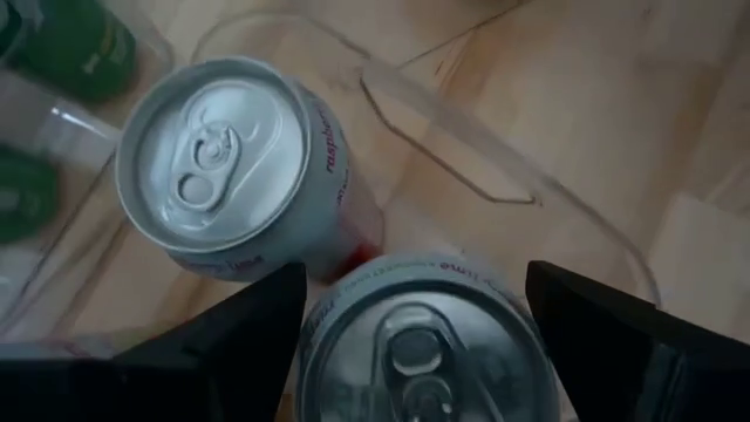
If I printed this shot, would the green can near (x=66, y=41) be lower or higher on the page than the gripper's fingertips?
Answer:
higher
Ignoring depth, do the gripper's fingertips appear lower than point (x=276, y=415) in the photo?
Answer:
no
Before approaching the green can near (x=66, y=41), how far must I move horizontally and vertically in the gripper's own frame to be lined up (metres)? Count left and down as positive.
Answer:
[0.180, -0.074]
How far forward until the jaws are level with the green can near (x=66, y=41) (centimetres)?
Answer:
12.7
